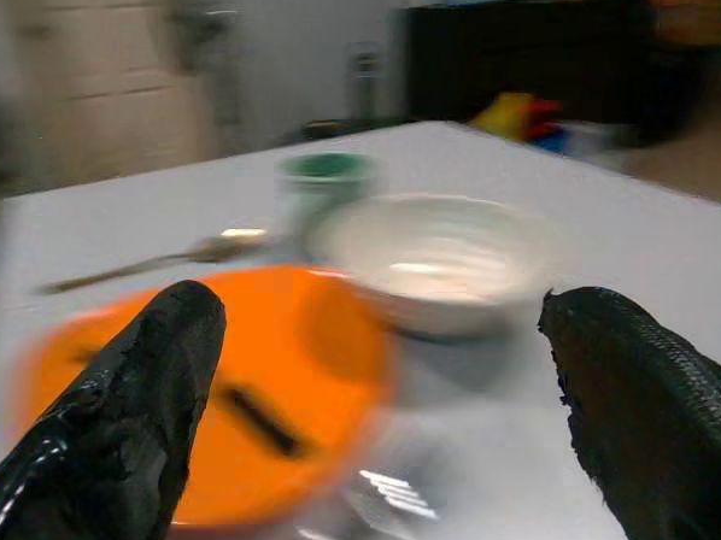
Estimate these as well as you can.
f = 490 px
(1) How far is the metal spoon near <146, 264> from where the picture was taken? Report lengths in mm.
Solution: 442 mm
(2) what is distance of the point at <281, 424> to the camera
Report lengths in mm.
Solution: 264 mm
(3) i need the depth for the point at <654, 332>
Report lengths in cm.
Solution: 7.6 cm
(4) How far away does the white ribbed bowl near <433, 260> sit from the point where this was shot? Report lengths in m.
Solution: 0.398 m
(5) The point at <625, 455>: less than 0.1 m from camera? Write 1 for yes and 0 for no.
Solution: 1
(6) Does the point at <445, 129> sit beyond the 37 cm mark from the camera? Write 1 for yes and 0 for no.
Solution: 1
